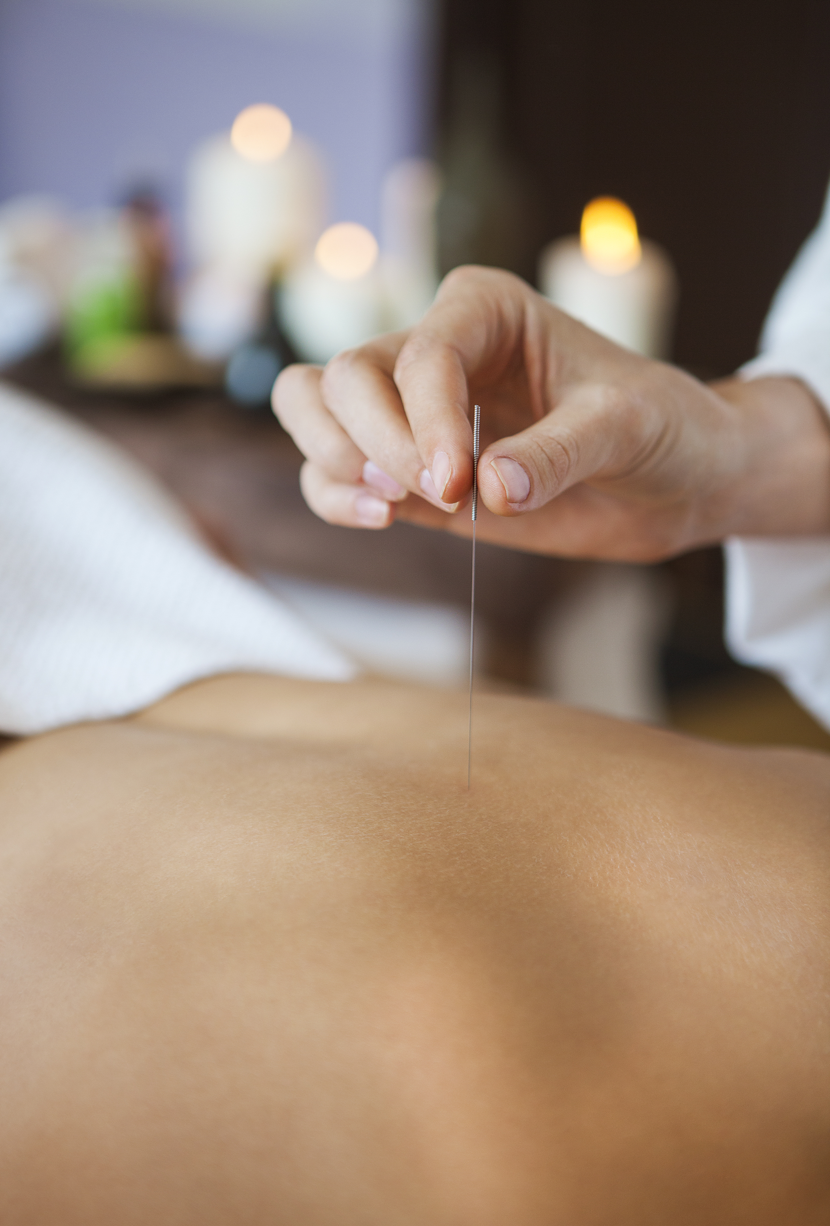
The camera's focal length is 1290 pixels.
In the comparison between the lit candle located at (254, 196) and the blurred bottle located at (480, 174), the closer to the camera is the blurred bottle.
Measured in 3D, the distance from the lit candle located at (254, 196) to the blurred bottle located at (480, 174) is 183mm.
